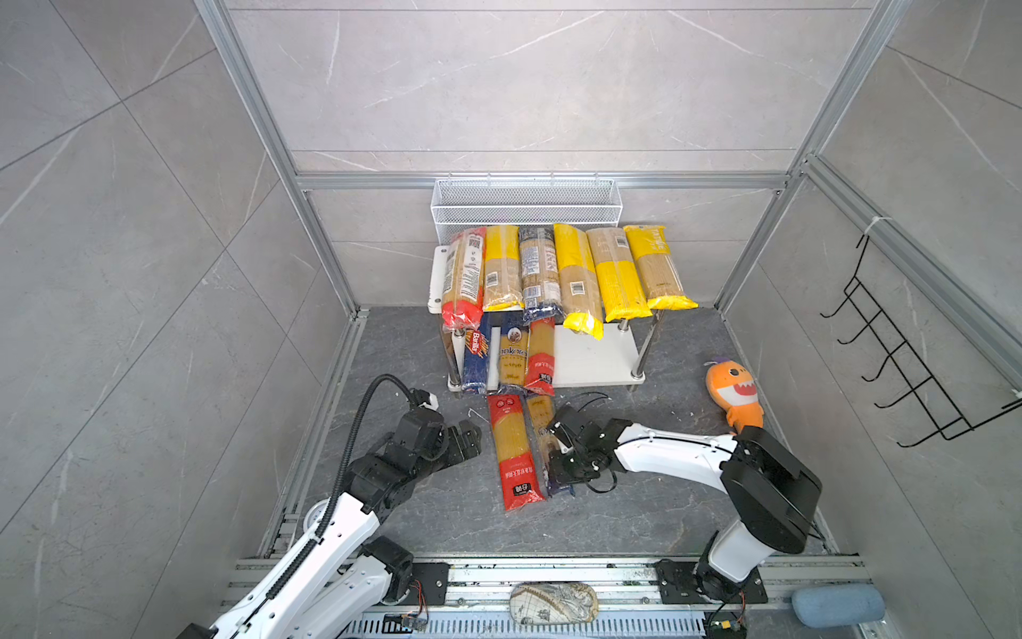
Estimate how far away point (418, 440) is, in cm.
57.6
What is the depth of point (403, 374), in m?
1.069
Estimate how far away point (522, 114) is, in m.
0.838
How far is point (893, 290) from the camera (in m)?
0.713
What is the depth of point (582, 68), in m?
0.772
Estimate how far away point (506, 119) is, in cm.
84.1
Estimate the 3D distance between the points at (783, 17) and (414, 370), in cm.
109.7
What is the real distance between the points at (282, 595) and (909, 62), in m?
1.248
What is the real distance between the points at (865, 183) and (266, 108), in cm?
122.9
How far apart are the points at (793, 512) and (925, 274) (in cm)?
48.3
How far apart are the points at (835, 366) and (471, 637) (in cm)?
93.5
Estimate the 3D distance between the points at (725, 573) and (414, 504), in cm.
60.6
